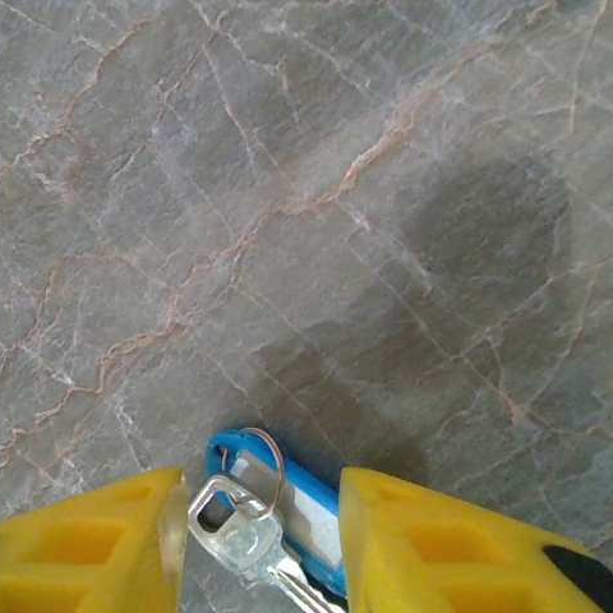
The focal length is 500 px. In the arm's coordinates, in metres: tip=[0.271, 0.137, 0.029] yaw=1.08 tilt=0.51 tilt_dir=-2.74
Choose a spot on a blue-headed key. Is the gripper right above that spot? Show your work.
Blue-headed key: pixel (299, 508)
Where the gripper would land: (287, 463)
Gap right in the picture ≈ 0.002 m
Gap up in the picture ≈ -0.010 m
Picture right, in the arm's axes = (cos(yaw), sin(yaw)) = (cos(1.08), sin(1.08)) = (0.471, 0.882)
Picture up, in the arm's axes = (-sin(yaw), cos(yaw)) = (-0.882, 0.471)
Move = gap right · picture right + gap up · picture up = 0.002 · (0.471, 0.882) + (-0.010) · (-0.882, 0.471) = (0.010, -0.003) m
New position = tip + move = (0.271, 0.137) + (0.010, -0.003) = (0.281, 0.134) m
Length of the move = √(0.010² + (-0.003)²) = 0.010 m
Lined up (within 0.02 m)? 0.010 < 0.02, so yes
